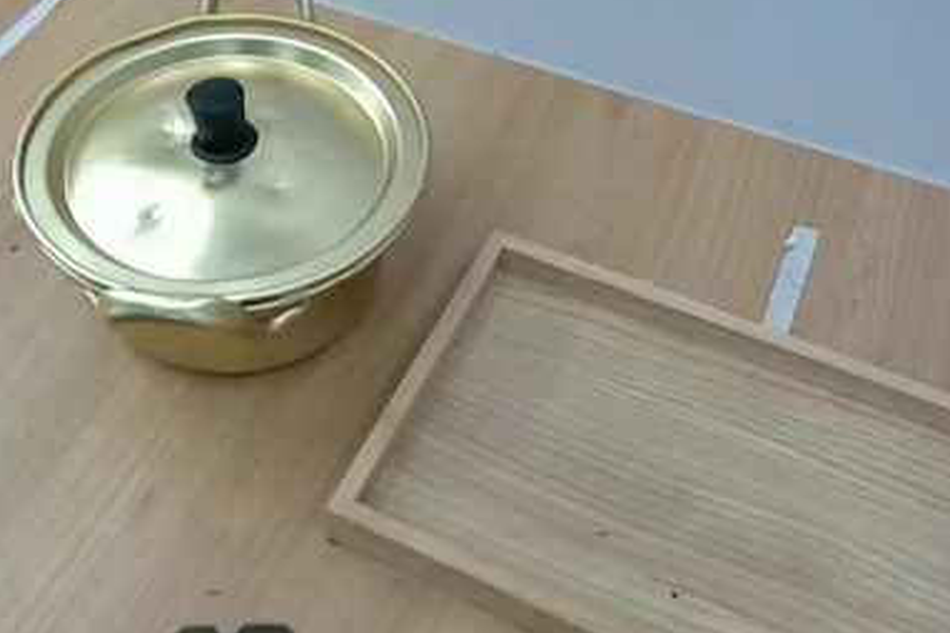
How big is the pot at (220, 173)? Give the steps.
True size ≈ 16.7 cm
Edge pixels: (119, 42), (354, 320)
Size in pixels = √((354 - 119)² + (320 - 42)²) = 364 px
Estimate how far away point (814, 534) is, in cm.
36.5
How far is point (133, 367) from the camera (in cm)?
42.7
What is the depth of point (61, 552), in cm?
37.8
